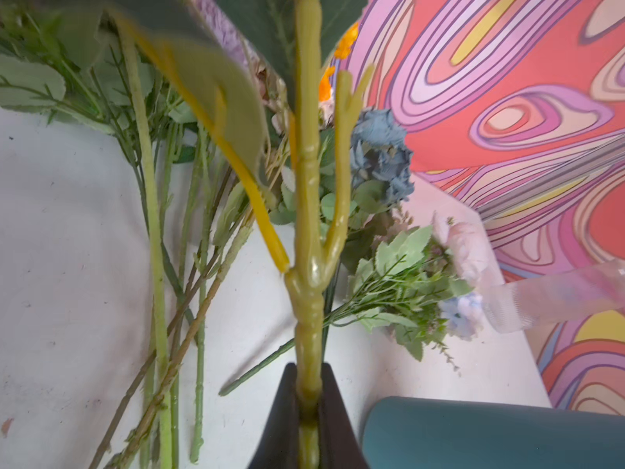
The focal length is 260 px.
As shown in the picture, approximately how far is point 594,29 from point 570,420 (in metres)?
0.552

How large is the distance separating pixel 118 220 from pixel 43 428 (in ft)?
0.437

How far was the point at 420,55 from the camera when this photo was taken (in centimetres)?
43.4

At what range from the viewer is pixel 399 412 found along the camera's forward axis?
25.2cm

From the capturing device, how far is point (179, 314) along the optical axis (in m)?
0.205

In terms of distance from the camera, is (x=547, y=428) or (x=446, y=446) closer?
(x=547, y=428)

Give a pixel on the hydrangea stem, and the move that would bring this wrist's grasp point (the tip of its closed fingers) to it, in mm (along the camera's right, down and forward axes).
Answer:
(309, 243), offset (3, -47, -25)

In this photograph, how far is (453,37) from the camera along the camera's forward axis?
41.4 centimetres

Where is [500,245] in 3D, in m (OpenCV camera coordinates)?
(0.523, 0.028, 0.746)

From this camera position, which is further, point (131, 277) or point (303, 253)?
point (131, 277)

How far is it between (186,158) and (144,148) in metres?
0.095

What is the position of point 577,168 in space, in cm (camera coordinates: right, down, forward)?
(63.0, -14.7, 64.0)

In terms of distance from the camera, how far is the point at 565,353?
1.942 ft

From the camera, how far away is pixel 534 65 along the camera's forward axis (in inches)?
18.03

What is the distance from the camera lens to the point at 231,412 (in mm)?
210

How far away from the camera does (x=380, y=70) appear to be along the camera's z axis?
0.448 metres

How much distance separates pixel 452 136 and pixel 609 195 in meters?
0.374

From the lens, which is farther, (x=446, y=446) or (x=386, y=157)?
(x=386, y=157)
